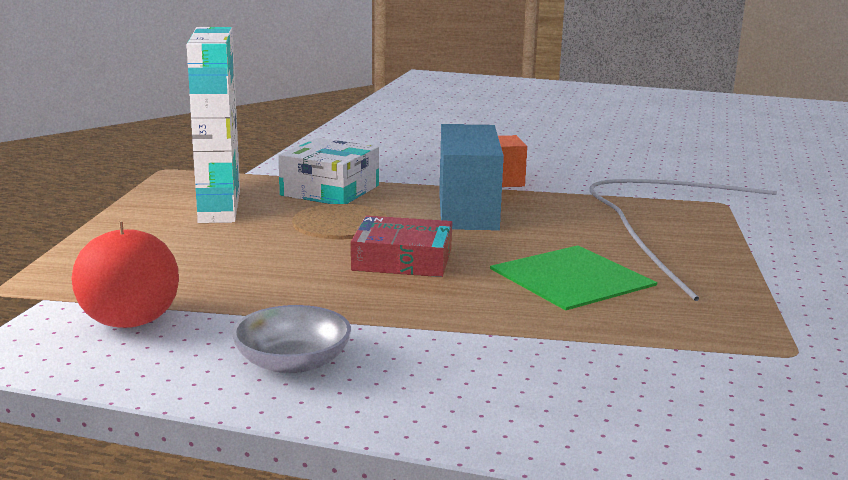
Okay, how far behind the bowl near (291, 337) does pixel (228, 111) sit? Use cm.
Approximately 20.9 cm.

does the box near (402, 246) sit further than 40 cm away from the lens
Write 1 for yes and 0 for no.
1

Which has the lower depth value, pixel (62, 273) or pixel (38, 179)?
Looks like pixel (62, 273).

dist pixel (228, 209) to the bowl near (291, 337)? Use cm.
It's about 28.1 cm.

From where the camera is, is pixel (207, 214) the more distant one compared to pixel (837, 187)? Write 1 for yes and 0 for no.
0

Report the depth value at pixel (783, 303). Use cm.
83.6 cm, roughly.

